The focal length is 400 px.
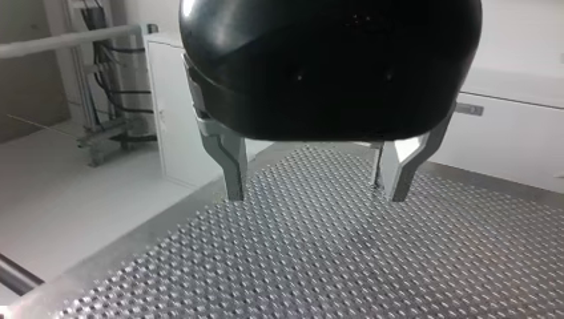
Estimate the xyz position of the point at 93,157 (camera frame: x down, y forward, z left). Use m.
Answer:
(-0.080, 2.218, 1.054)

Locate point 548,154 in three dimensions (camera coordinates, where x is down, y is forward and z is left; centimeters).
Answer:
(-4.7, 110.8, -71.6)

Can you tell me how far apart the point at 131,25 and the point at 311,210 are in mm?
1898

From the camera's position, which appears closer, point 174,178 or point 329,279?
point 329,279

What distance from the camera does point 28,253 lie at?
1595 millimetres

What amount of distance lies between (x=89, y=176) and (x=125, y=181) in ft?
0.704

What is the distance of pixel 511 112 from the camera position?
1.114 meters

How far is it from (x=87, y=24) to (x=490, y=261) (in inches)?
87.56

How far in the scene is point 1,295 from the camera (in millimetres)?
1443

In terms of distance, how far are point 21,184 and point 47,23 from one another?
102.1cm

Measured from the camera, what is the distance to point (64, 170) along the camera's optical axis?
2.185m

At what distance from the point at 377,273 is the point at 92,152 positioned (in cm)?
207.1

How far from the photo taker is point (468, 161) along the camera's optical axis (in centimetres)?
122.3

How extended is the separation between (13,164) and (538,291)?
251.2cm

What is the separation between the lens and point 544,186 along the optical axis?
3.757 feet

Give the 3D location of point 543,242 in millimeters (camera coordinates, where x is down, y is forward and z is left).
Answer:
(104, 596, -378)

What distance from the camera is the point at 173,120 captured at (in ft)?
6.129

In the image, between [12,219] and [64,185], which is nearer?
[12,219]

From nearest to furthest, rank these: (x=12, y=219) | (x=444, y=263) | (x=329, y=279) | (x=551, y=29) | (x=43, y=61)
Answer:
(x=329, y=279)
(x=444, y=263)
(x=551, y=29)
(x=12, y=219)
(x=43, y=61)

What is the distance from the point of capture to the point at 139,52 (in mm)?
2217

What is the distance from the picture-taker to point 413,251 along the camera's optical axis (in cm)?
56.8

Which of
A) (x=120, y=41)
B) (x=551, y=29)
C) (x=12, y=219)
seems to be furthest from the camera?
(x=120, y=41)
